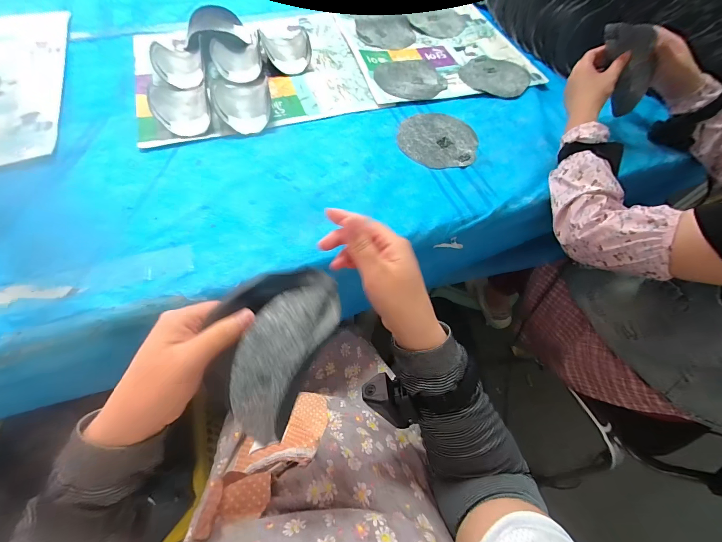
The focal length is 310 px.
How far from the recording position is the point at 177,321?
25.4 cm

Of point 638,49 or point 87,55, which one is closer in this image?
point 638,49

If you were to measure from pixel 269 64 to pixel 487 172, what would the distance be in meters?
0.493

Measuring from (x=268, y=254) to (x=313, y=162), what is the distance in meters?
0.189

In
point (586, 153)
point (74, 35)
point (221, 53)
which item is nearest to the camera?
point (586, 153)

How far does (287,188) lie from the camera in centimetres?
49.8

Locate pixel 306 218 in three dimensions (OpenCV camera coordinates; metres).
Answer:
(-0.081, -0.079, 0.470)

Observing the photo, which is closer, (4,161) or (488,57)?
(4,161)

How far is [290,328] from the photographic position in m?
0.249

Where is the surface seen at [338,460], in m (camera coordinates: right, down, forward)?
(-0.025, 0.207, 0.342)

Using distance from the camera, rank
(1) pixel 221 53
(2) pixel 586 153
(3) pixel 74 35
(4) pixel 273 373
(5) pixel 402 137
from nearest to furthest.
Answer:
(4) pixel 273 373
(2) pixel 586 153
(5) pixel 402 137
(1) pixel 221 53
(3) pixel 74 35

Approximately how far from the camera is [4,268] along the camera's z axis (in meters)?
0.428

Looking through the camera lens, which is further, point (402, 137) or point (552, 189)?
point (402, 137)

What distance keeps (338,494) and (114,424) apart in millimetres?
206

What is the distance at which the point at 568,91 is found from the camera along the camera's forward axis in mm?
533

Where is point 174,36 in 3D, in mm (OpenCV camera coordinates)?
(-432, -541, 724)

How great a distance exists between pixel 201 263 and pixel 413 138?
0.416 metres

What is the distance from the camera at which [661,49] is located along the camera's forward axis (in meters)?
0.488

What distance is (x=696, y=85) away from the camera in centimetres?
50.6

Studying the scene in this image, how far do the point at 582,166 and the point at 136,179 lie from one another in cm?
69.1

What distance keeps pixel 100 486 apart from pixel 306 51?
0.762m

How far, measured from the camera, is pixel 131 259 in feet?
1.418

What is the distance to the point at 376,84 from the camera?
644 millimetres
